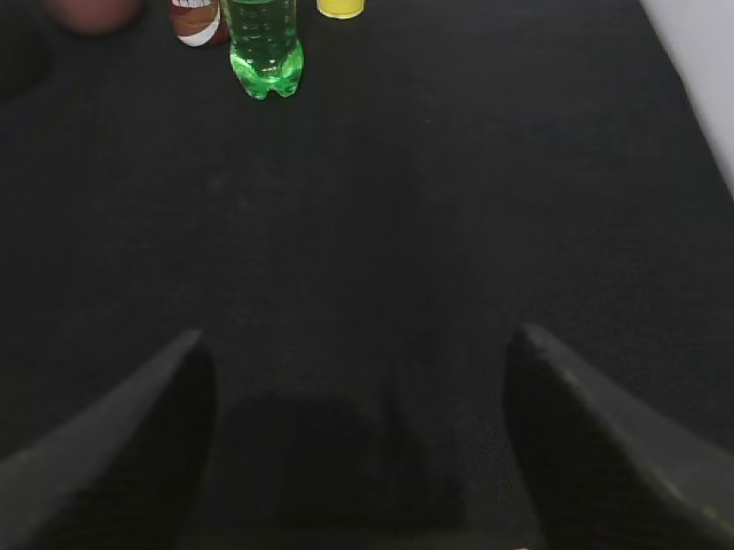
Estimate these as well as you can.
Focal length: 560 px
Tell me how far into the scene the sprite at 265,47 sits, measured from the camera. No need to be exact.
The sprite at 265,47 sits about 459 mm away.

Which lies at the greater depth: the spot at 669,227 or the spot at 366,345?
The spot at 669,227 sits farther back.

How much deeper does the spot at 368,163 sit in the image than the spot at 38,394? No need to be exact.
The spot at 368,163 is farther by 117 mm.

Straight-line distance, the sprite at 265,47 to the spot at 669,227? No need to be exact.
I get 339 mm.

